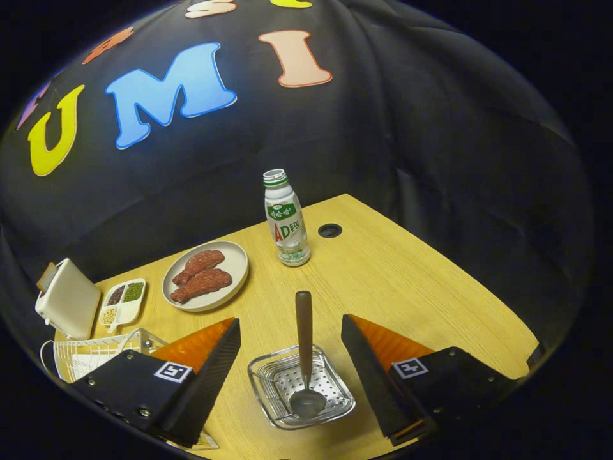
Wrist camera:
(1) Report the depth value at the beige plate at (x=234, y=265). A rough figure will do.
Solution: 0.39 m
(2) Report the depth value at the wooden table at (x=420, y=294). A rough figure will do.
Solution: 0.28 m
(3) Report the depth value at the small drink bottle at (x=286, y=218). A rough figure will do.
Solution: 0.31 m
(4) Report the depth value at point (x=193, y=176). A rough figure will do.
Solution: 0.47 m
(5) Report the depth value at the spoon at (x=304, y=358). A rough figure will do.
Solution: 0.14 m
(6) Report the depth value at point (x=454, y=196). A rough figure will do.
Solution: 0.52 m
